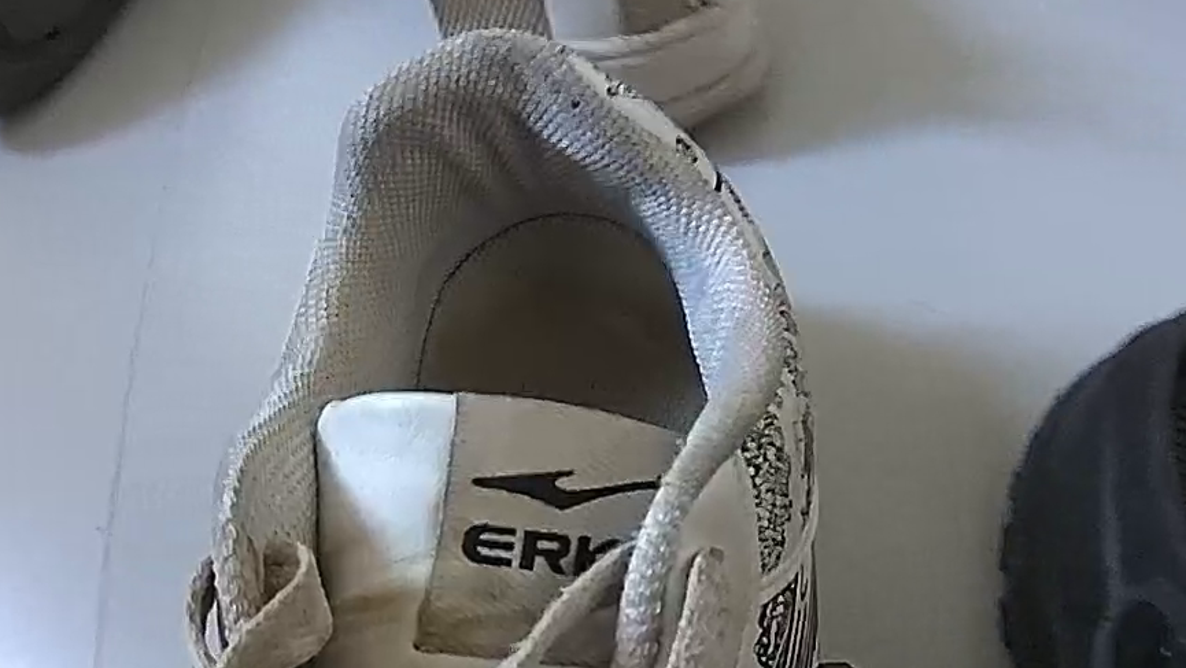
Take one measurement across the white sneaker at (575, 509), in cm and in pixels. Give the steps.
Physical span ≈ 7.3 cm
Edge pixels: (218, 524), (814, 499)
Span in pixels = √((814 − 218)² + (524 − 499)²) = 597 px
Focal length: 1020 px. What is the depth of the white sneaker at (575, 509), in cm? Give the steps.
Depth = focal length × physical span / span in pixels = 1020 × 7.3 / 597 = 12.5 cm
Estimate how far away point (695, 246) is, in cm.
12.8
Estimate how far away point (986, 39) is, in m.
0.308
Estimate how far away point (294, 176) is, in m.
0.313
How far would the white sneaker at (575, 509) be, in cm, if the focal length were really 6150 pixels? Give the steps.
Depth = focal length × physical span / span in pixels = 6150 × 7.3 / 597 = 75.2 cm
